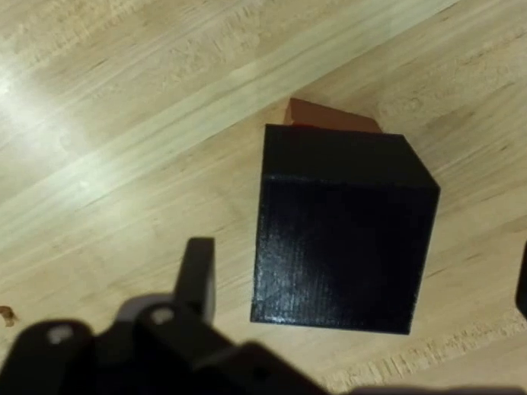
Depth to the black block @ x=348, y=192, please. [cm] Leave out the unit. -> 20.9
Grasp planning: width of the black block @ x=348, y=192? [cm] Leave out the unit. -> 6.6
